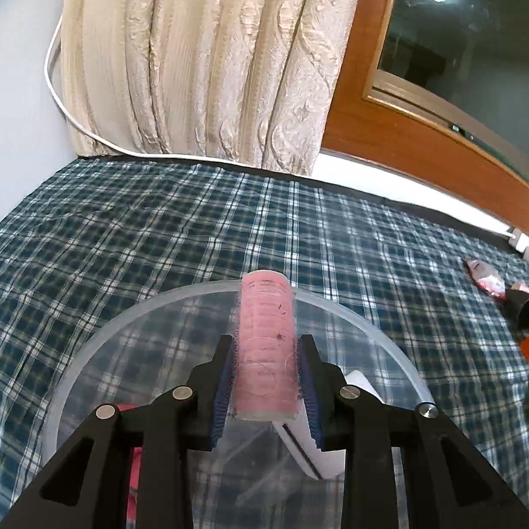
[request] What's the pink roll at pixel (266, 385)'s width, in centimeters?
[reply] 2.5
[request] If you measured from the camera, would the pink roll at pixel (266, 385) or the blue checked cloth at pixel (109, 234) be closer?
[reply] pink roll
